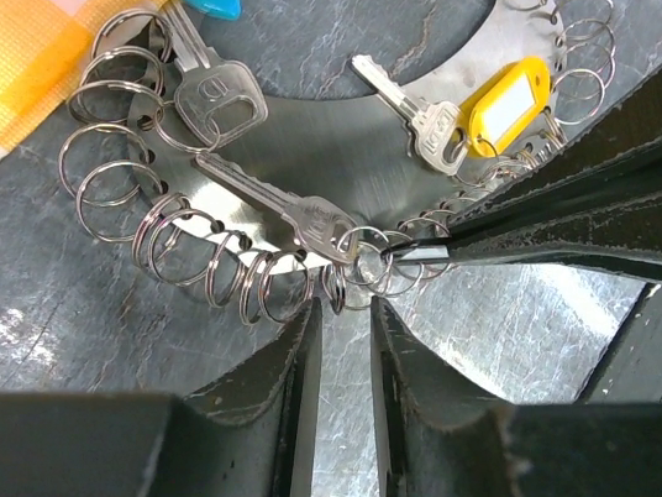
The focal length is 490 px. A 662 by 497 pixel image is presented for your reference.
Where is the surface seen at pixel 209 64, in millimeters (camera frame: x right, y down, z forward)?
(-34, -51, 136)

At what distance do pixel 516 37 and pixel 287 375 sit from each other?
16.3 centimetres

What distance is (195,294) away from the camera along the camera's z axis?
145 mm

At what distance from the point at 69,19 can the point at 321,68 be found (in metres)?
0.070

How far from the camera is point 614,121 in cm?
9.3

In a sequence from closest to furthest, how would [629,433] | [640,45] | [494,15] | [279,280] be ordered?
[629,433], [279,280], [494,15], [640,45]

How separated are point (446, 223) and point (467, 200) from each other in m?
0.040

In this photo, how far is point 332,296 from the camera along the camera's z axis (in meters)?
0.158

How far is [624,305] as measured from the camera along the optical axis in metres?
0.227

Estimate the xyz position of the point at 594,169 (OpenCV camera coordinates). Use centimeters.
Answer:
(5.4, -1.6, 9.7)

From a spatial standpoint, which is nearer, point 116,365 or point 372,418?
point 116,365

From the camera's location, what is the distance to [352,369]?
0.554ft

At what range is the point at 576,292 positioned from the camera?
0.698 feet

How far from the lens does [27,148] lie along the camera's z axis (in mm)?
125

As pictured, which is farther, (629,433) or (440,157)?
(440,157)

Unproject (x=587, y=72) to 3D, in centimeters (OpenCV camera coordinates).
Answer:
(11.1, -7.6, 20.3)

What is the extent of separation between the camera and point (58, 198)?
0.129m

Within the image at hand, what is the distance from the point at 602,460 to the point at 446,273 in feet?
0.504

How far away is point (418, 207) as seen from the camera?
17.3cm

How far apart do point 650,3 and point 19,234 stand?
0.269 meters

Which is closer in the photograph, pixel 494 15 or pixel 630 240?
pixel 630 240

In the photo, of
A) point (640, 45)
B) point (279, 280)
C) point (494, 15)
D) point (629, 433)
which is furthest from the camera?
point (640, 45)

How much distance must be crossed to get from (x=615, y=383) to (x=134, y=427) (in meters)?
0.252
